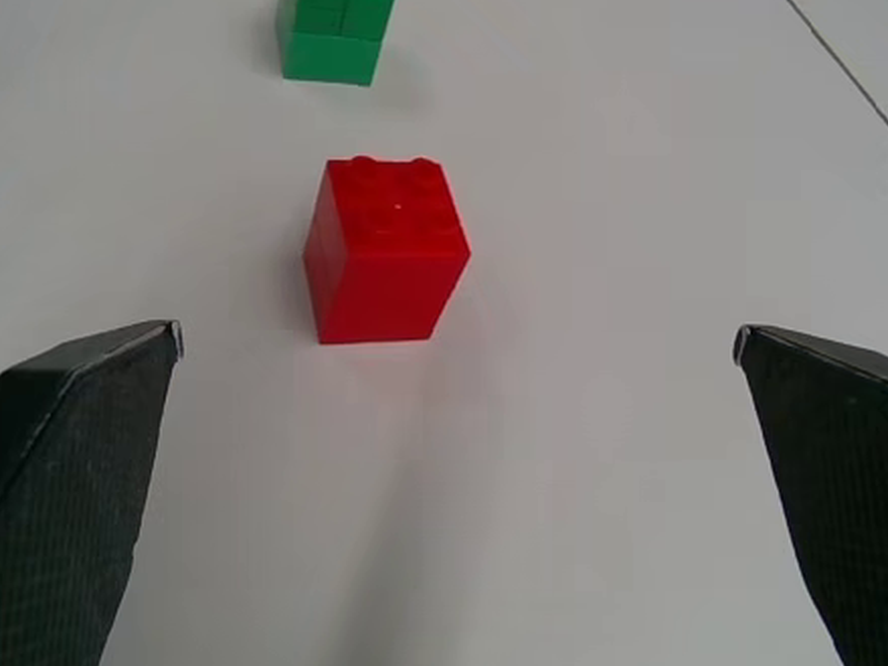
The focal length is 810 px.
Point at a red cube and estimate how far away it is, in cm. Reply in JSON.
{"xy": [389, 252], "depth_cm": 18.1}
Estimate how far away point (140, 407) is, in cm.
8.9
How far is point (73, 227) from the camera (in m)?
0.206
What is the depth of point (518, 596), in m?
0.177
